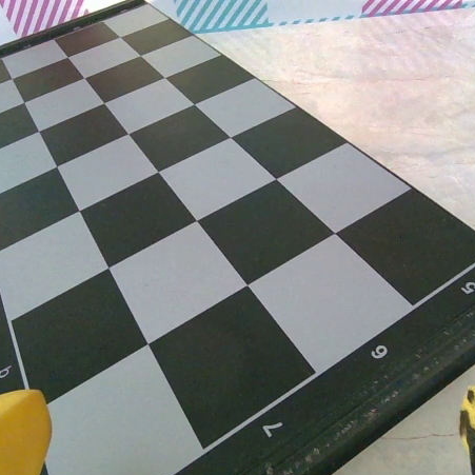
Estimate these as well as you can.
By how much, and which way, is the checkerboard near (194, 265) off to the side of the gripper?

It comes to 2.2 centimetres left.

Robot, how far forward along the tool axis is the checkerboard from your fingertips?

About 7.1 centimetres, forward only.

